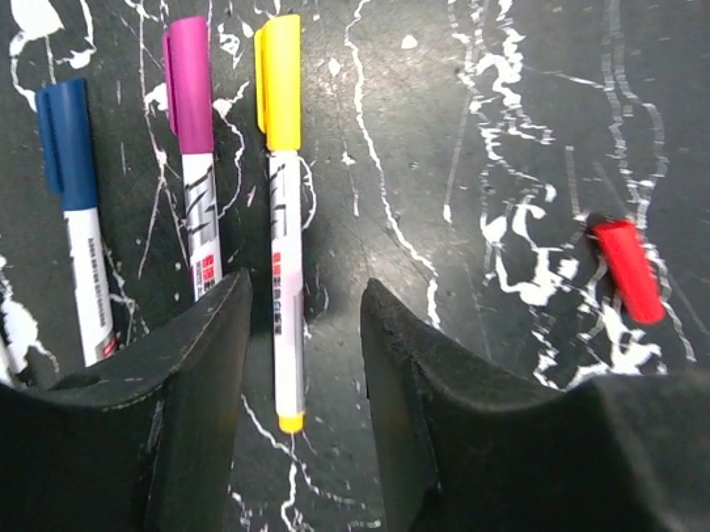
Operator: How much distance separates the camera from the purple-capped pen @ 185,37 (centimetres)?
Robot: That's 15.7 centimetres.
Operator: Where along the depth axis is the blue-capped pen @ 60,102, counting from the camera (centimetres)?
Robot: I'd estimate 15.7 centimetres.
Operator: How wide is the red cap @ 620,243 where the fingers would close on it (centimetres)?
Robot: The red cap @ 620,243: about 1.3 centimetres.
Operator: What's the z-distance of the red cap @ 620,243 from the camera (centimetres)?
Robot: The depth is 18.3 centimetres.
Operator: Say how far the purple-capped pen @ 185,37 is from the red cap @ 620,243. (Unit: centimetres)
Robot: About 16.5 centimetres, straight-line.
